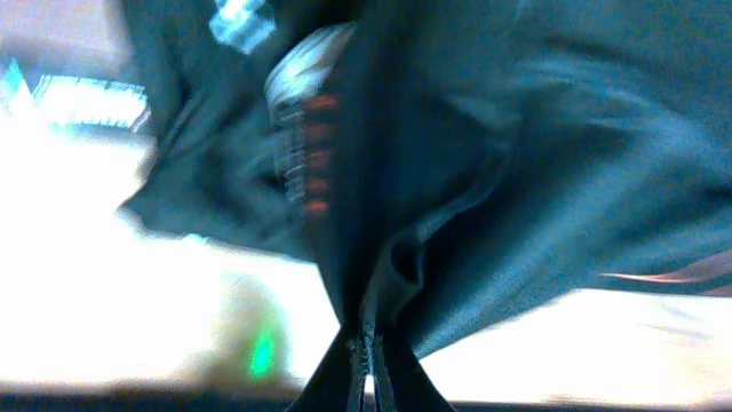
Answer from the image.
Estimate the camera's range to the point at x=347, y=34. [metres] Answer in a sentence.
The point at x=347, y=34 appears at a camera distance of 0.117 meters.

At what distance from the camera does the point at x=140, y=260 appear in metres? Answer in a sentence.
The distance between the lens and the point at x=140, y=260 is 0.185 meters.

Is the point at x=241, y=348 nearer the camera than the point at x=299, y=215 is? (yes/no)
No

